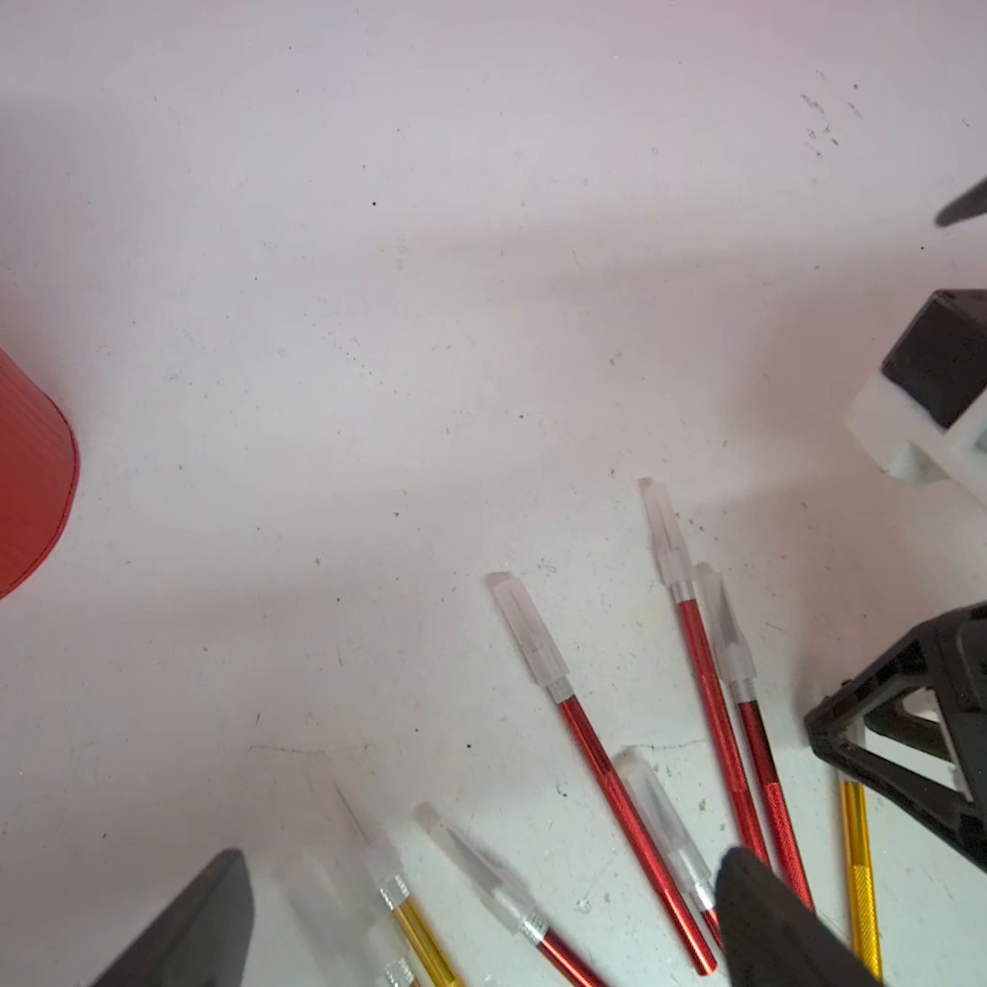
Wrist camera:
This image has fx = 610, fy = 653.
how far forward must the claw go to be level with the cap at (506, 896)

2.6 inches.

